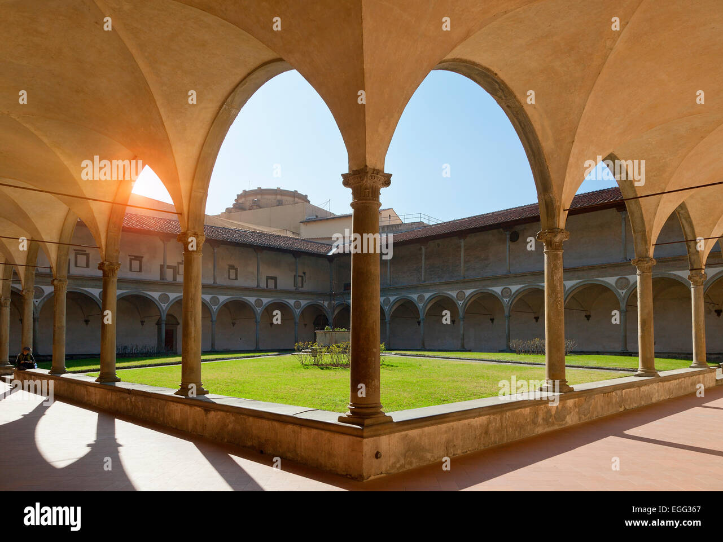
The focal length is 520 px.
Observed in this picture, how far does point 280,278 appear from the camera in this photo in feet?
105

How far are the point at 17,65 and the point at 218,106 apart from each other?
258cm

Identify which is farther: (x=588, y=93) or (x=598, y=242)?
(x=598, y=242)

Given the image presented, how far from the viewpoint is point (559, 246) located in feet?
24.7

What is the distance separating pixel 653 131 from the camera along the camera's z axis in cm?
908

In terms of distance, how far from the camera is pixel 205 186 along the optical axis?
783 centimetres

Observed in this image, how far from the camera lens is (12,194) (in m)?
11.5

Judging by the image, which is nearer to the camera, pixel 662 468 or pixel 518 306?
pixel 662 468

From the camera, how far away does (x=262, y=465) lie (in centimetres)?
520

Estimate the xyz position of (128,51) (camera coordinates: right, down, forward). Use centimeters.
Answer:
(-295, -279, 654)

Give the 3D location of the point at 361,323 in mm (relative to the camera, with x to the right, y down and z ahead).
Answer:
(0, 504, 4941)

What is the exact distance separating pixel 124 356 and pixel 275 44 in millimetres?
21257

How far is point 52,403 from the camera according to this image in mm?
10150

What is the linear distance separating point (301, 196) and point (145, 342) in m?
26.6

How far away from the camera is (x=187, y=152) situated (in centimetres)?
775

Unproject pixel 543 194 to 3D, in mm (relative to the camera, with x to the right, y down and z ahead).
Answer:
(2722, -1149, 7711)

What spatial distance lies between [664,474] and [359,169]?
4.16m

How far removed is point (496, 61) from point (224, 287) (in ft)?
75.8

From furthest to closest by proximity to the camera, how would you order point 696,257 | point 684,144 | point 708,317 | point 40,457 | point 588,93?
1. point 708,317
2. point 696,257
3. point 684,144
4. point 588,93
5. point 40,457

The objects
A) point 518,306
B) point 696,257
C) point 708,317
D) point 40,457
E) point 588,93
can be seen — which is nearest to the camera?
point 40,457

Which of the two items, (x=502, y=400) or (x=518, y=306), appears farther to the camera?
(x=518, y=306)

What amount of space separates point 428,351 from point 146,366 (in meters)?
12.2

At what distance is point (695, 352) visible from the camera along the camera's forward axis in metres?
12.4
